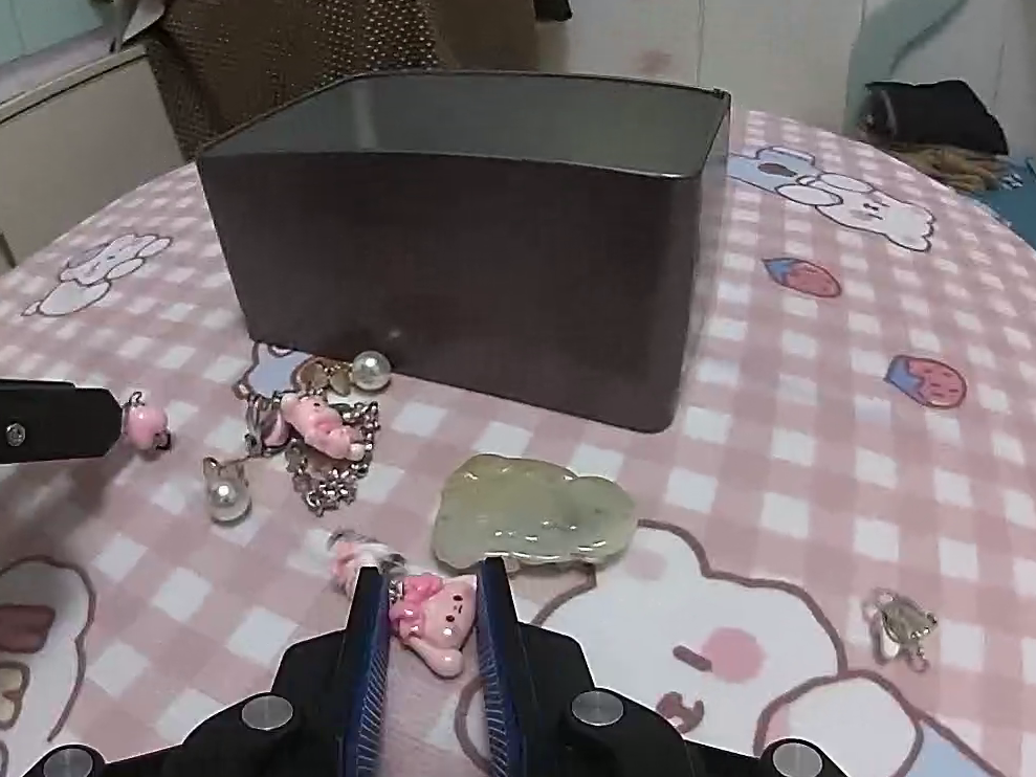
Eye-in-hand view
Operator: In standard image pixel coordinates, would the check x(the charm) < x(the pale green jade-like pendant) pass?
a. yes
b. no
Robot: a
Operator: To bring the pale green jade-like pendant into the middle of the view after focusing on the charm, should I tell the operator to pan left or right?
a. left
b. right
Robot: b
